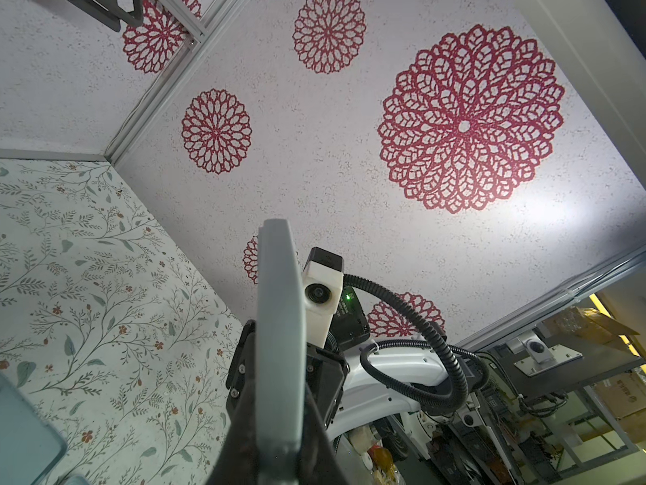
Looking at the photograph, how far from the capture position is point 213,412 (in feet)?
1.665

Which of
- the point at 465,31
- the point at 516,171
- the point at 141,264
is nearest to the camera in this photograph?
the point at 141,264

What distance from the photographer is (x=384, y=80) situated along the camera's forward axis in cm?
68.4

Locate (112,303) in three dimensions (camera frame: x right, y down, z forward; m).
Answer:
(-0.389, 0.106, 0.446)

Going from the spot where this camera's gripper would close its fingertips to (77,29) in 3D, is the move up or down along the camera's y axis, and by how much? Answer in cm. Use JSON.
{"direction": "up", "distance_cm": 41.2}

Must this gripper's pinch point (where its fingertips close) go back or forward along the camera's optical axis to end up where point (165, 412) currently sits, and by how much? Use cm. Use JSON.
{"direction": "forward", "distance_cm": 33.0}

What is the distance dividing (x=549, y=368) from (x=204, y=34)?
114.7 cm

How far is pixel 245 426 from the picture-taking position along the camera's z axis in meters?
0.070

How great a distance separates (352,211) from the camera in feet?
2.490

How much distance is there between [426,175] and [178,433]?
2.441ft

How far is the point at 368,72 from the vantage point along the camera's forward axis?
0.679 m

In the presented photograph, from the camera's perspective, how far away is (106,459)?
320 mm

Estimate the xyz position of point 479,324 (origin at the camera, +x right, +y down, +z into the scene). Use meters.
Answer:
(0.417, 0.212, 0.828)

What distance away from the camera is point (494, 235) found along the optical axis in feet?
2.522

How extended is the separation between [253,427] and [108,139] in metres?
0.903

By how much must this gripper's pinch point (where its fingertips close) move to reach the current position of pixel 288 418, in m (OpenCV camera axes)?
(0.006, -0.004, -0.020)

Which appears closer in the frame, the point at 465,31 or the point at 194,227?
the point at 465,31

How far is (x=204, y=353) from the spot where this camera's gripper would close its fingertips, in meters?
0.569

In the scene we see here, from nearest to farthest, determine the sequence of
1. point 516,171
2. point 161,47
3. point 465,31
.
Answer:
point 161,47 < point 465,31 < point 516,171

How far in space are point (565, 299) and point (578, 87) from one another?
45.6cm

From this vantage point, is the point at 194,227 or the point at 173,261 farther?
the point at 194,227

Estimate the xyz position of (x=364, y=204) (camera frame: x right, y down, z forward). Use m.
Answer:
(0.103, -0.095, 0.754)

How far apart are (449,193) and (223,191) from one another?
1.978 ft

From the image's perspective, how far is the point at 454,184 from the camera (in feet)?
2.428

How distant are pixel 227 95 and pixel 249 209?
289mm

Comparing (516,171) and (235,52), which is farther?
(516,171)

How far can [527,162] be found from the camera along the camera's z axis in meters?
0.727
